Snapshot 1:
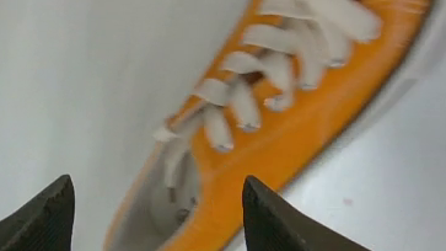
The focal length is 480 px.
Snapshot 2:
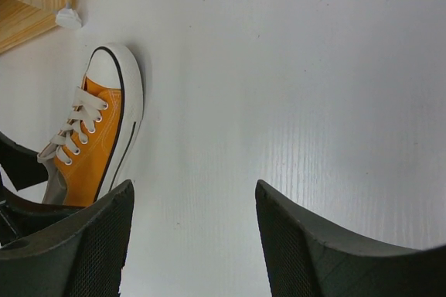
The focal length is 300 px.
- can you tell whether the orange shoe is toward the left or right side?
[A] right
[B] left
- [B]
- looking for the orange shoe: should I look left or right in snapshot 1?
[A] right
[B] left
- [A]
